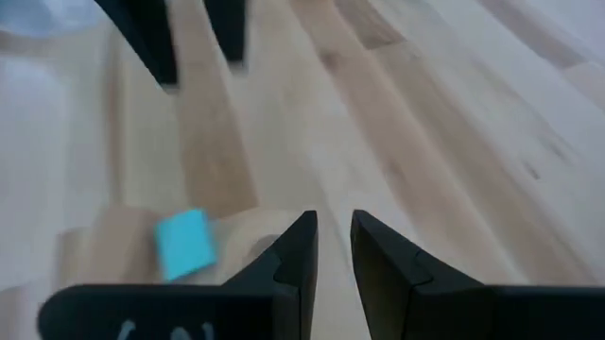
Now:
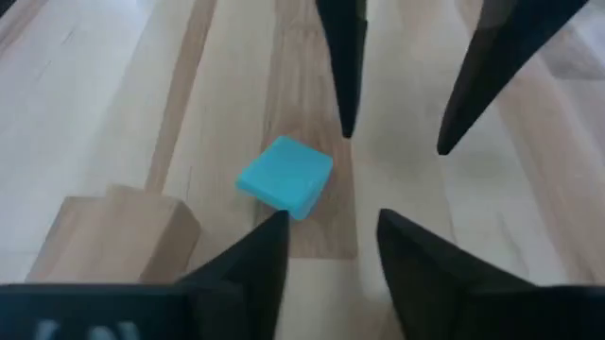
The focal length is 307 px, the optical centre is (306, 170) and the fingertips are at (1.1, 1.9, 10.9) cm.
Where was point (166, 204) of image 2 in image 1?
[137, 212]
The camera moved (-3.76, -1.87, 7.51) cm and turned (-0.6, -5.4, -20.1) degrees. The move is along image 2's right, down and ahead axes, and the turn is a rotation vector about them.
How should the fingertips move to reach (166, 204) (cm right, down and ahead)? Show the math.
Same point in image 1: (137, 212)
Lens distortion: small
Corrected for the turn = (137, 212) rotated by (0.6, 5.4, 20.1) degrees = (169, 154)
Disparity in y = 154 - 204 = -50 px
Pixels from centre = 154 - 170 = -16 px
Depth = (focal length × move down - pixels from centre × move ahead) / disparity = (307 × (-1.87) - (-16) × 7.51) / (-50) = (-574.09 - (-120.16)) / (-50) = -453.93 / (-50) = 9.1 cm
Right of the camera = (x - centre x) × depth / focal length = (166 - 306) × 9.1 / 307 = -4.1 cm
Down from the camera = (y - centre y) × depth / focal length = (204 - 170) × 9.1 / 307 = 1.0 cm
From the fingertips = (right, down, depth) - fingertips = (-4.1, 1.0, 9.1) - (1.1, 1.9, 10.9) = (-5.2, -0.9, -1.8) cm
If I closed now, would that point be between the fingertips? no
